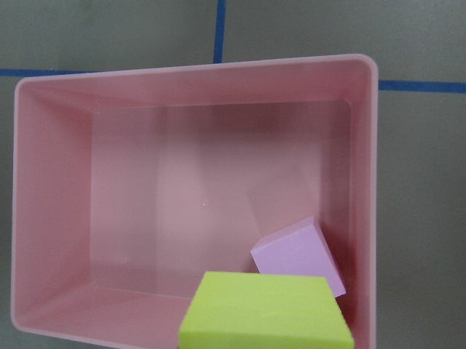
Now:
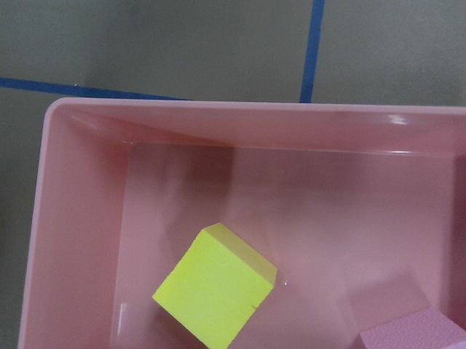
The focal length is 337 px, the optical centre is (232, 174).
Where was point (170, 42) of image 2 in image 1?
[116, 28]
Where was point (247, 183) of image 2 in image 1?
[179, 133]
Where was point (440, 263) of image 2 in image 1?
[321, 182]
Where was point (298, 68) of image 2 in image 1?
[211, 39]
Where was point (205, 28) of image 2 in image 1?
[141, 14]
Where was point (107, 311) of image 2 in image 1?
[86, 235]
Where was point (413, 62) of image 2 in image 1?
[298, 25]
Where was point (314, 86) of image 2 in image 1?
[223, 52]
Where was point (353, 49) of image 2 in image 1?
[252, 19]
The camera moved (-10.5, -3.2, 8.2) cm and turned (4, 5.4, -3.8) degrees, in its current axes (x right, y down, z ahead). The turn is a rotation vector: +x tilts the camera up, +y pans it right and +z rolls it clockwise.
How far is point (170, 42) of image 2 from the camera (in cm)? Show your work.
Same point in image 1: (116, 28)
Lens distortion: small
Without the rotation = (116, 28) rotated by (-4, -5.4, 3.8) degrees = (93, 42)
Disparity in x = 93 - 170 = -77 px
Pixels from centre = 93 - 232 = -139 px
Depth = (focal length * move right - pixels from centre * move ahead) / disparity = (337 * (-10.5) - (-139) * 8.2) / (-77) = (-3538.5 - (-1139.8)) / (-77) = -2398.7 / (-77) = 31.2 cm
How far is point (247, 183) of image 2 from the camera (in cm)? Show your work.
Same point in image 1: (179, 133)
Lens distortion: small
Without the rotation = (179, 133) rotated by (-4, -5.4, 3.8) degrees = (148, 152)
Disparity in x = 148 - 247 = -99 px
Pixels from centre = 148 - 232 = -84 px
Depth = (focal length * move right - pixels from centre * move ahead) / disparity = (337 * (-10.5) - (-84) * 8.2) / (-99) = (-3538.5 - (-688.8)) / (-99) = -2849.7 / (-99) = 28.8 cm
